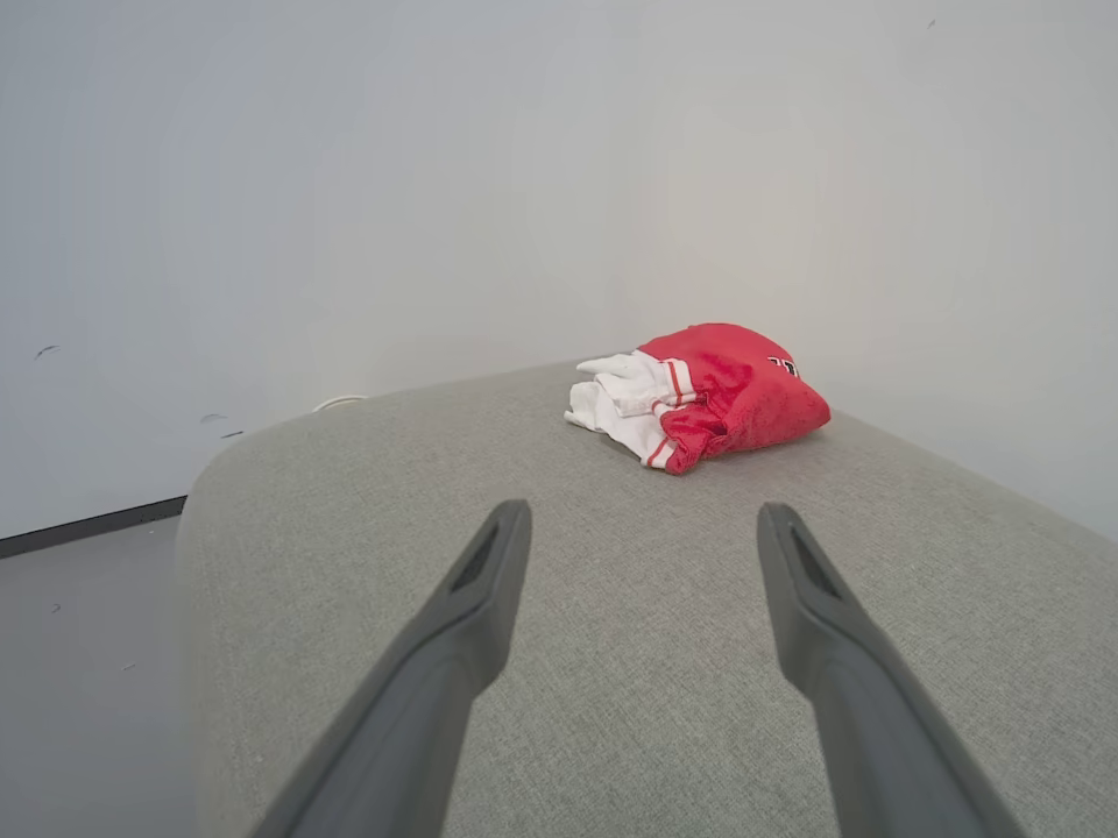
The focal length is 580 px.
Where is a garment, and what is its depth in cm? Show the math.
Pixel: (702, 397)
Opposite edges: (590, 429), (795, 366)
Size in the image = √((795 - 590)² + (429 - 366)²) = 214 px
True size ≈ 16.2 cm
Distance = focal length × true size / size in the image = 580 × 16.2 / 214 = 43.9 cm
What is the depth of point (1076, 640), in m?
0.279
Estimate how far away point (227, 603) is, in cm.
31.5
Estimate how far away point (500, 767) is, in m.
0.223
